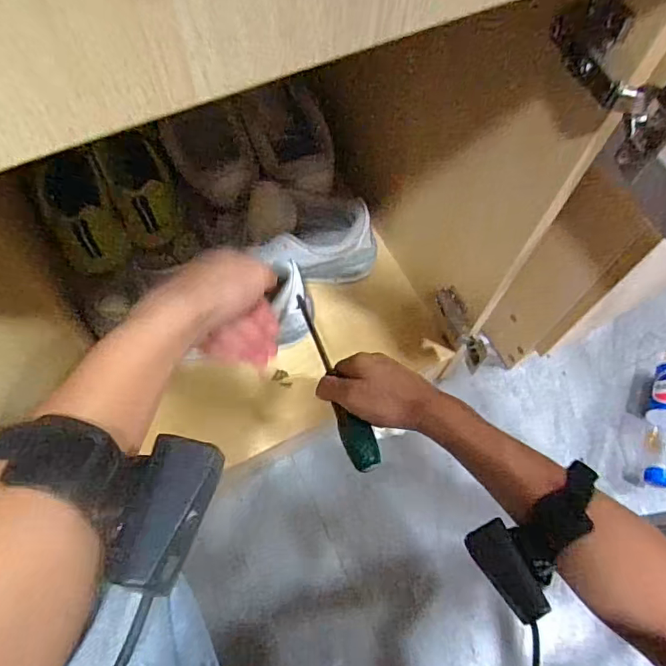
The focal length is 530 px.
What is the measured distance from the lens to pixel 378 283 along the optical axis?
68.2 centimetres

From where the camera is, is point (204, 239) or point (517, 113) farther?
point (204, 239)

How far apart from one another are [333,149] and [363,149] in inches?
1.49

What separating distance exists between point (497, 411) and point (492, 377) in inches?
1.98

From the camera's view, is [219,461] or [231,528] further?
[231,528]

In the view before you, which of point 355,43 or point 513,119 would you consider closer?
point 355,43

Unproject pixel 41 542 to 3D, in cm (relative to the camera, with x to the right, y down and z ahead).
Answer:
(-12.0, 8.7, 21.9)

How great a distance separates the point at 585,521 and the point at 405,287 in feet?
1.236

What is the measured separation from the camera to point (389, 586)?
2.085 feet

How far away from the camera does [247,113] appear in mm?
616

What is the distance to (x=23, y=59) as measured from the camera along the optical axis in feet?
0.412

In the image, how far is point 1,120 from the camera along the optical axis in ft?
0.441

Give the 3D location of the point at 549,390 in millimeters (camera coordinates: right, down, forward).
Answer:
(309, 82, 739)

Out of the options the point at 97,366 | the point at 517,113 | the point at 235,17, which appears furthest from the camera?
the point at 517,113

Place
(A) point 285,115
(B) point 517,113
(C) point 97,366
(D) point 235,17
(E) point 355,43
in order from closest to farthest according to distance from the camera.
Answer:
(D) point 235,17 → (E) point 355,43 → (C) point 97,366 → (B) point 517,113 → (A) point 285,115

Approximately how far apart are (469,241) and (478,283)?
43mm

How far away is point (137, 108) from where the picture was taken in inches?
5.87

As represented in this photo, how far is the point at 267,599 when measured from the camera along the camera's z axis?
2.035 feet

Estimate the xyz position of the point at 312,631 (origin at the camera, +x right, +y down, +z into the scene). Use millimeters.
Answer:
(-24, 353, 611)

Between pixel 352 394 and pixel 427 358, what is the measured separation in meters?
0.232

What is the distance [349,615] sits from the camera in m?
0.621

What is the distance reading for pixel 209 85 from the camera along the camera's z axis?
6.02 inches

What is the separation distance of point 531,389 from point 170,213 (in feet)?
1.758
